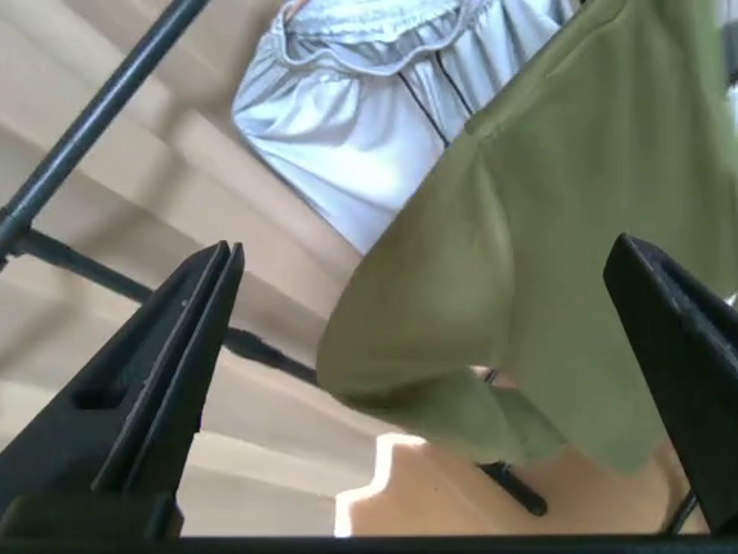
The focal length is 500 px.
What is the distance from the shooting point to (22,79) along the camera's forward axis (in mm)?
564

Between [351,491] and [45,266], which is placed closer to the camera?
[45,266]

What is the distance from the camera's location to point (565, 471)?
1.127 metres

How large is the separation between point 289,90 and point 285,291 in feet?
1.373

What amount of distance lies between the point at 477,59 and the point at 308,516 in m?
1.138

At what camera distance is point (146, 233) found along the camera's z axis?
73.0 centimetres

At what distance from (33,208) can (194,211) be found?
321 mm

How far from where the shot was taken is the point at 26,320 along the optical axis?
26.32 inches

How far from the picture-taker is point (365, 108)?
0.652m

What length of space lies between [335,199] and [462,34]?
309 millimetres

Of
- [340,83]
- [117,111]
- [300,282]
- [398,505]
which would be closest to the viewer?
[117,111]

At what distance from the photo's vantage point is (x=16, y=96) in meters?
0.576

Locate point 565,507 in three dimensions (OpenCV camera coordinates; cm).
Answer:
(43.6, 51.3, 110.6)

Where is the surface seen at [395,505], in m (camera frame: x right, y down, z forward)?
(0.070, 0.601, 1.320)

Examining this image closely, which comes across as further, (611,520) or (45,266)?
(611,520)

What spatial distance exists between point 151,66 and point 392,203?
1.328 feet

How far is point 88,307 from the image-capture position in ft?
2.427

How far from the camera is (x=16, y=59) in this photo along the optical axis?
0.544m

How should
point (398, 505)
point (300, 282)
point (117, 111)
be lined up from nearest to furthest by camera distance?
point (117, 111)
point (300, 282)
point (398, 505)

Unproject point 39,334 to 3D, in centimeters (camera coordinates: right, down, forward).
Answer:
(-43.7, 7.6, 67.8)

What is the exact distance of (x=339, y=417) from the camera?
1211 millimetres

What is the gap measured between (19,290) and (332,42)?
0.510m

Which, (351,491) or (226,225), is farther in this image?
(351,491)
